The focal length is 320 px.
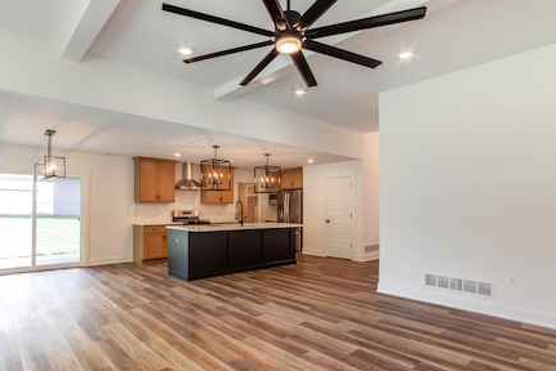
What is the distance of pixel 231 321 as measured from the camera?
360 centimetres

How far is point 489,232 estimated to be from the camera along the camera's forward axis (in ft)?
13.8

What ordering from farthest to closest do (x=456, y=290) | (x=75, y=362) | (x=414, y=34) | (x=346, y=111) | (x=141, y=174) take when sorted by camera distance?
(x=141, y=174) → (x=346, y=111) → (x=456, y=290) → (x=414, y=34) → (x=75, y=362)

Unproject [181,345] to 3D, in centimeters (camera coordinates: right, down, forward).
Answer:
(-92, 152, 291)

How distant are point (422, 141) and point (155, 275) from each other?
522 cm

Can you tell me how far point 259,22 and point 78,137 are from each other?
427 centimetres

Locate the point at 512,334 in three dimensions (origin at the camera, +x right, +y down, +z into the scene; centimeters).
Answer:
(242, 156, 347)

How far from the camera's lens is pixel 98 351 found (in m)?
2.74

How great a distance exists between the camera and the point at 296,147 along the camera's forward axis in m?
6.57

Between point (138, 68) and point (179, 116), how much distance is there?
0.80 m

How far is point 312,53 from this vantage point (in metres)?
3.80

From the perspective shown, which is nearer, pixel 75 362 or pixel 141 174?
pixel 75 362

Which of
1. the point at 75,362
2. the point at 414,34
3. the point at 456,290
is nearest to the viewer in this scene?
the point at 75,362

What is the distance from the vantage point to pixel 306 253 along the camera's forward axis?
940cm

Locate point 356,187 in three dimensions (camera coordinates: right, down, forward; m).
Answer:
(1.95, 0.08, 8.39)

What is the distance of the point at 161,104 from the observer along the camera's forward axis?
446 centimetres

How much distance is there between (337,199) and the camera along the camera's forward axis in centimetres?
879

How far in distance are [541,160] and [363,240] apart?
15.1 feet

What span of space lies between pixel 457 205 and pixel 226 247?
3.99 metres

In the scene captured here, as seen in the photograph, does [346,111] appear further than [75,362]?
Yes

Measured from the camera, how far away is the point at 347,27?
7.88ft

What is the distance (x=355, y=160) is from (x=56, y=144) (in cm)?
683

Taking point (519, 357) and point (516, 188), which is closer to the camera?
point (519, 357)
